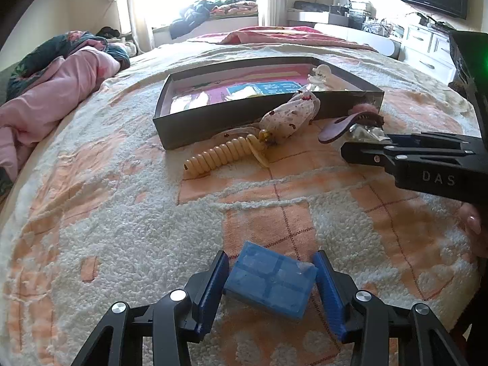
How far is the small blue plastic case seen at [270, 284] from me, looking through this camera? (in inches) About 3.7 inches.
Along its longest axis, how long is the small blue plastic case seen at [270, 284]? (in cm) Probably 3.9 centimetres.
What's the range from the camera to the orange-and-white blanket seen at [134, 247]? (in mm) Maybe 123 millimetres.
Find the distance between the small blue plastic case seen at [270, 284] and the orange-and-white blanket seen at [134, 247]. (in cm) It comes to 10.0 centimetres.
